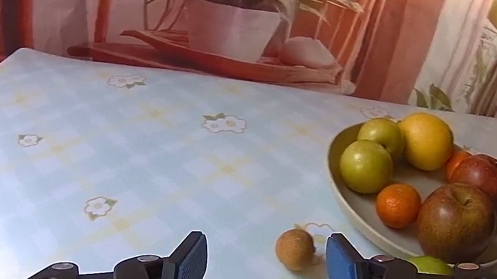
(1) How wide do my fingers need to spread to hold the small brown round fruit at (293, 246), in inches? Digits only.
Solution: 1.0
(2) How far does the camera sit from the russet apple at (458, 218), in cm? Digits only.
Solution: 24.8
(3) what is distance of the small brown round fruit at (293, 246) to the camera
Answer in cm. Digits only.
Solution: 24.6
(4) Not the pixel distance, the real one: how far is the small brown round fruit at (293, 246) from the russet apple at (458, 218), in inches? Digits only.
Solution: 4.7
